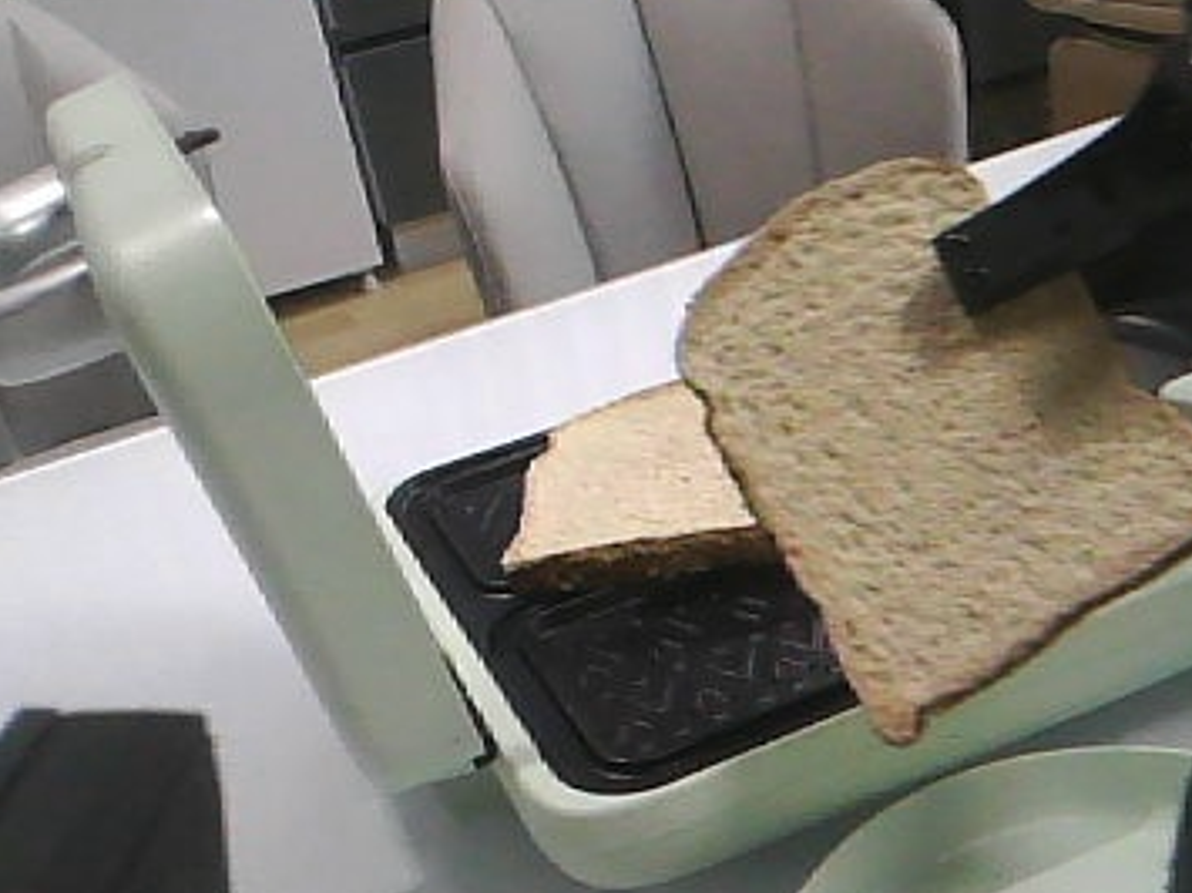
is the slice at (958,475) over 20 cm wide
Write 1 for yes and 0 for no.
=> 0
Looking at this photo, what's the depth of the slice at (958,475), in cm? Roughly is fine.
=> It's about 40 cm away.
